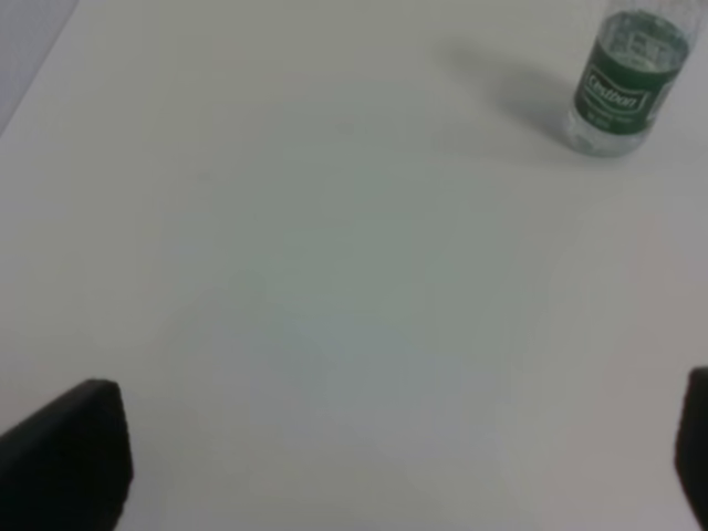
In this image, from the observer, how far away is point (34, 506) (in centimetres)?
10.1

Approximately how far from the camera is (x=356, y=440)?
33.7cm

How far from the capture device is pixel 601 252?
42.4 cm

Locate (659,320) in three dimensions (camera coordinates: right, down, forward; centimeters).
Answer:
(17.4, 3.0, 39.4)

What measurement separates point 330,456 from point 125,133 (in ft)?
0.902

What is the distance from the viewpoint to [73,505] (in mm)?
111

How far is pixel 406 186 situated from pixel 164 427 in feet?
0.718

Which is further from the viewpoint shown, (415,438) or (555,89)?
(555,89)

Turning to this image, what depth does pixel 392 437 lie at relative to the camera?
339 millimetres

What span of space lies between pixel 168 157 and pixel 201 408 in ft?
0.627

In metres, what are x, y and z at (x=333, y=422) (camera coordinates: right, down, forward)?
(-0.014, 0.079, 0.343)

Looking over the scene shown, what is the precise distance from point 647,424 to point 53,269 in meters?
0.339

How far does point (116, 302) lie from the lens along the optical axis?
14.99 inches

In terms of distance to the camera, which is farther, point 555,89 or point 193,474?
point 555,89

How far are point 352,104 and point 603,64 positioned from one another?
0.580ft

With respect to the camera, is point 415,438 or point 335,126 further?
point 335,126

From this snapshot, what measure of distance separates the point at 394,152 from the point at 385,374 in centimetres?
17.8

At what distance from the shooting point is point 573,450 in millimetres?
340

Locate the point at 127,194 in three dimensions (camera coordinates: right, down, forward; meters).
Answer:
(-0.150, -0.047, 0.433)

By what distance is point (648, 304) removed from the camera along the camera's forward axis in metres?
0.400

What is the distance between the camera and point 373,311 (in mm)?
386
